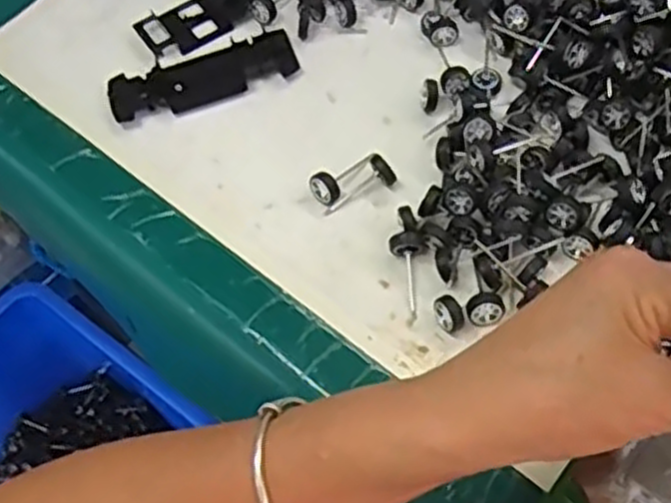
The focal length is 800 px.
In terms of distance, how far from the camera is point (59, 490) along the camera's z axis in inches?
12.46

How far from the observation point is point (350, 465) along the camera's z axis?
11.27 inches

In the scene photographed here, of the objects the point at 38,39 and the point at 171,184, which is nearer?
the point at 171,184

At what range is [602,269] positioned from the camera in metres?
0.28

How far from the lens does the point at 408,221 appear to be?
17.58 inches

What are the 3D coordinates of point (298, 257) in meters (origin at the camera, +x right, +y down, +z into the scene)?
(-0.022, 0.004, 0.466)

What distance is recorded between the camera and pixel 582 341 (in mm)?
265

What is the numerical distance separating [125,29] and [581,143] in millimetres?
323

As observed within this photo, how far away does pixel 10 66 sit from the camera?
0.57 metres

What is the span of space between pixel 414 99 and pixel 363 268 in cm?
13.3

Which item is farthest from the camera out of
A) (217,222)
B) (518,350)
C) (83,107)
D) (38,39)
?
(38,39)

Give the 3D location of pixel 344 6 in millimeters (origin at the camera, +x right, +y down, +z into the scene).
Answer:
(7, -170, 553)

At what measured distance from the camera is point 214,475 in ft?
0.98

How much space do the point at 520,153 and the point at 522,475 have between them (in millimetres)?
185

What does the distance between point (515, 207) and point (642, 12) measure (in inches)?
5.94

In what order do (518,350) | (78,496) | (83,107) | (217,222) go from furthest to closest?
(83,107), (217,222), (78,496), (518,350)

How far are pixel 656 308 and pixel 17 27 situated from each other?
51.4cm

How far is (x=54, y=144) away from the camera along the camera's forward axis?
52.4 centimetres

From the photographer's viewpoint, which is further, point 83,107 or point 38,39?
point 38,39

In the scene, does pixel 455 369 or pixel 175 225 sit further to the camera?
pixel 175 225

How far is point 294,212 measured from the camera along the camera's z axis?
48.3cm

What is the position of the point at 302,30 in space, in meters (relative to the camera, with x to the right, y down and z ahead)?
(-0.023, -0.152, 0.547)

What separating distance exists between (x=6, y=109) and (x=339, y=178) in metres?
0.24
